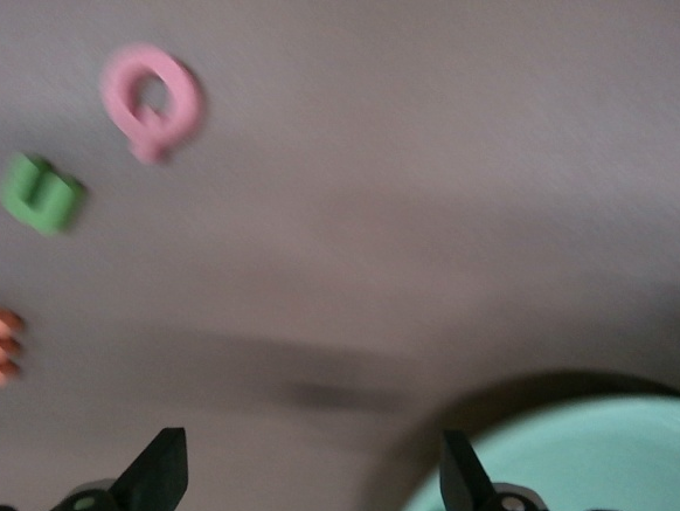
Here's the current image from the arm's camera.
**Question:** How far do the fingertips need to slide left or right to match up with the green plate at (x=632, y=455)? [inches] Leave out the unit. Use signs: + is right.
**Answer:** 5.4

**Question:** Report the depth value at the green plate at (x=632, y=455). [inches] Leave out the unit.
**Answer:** 7.7

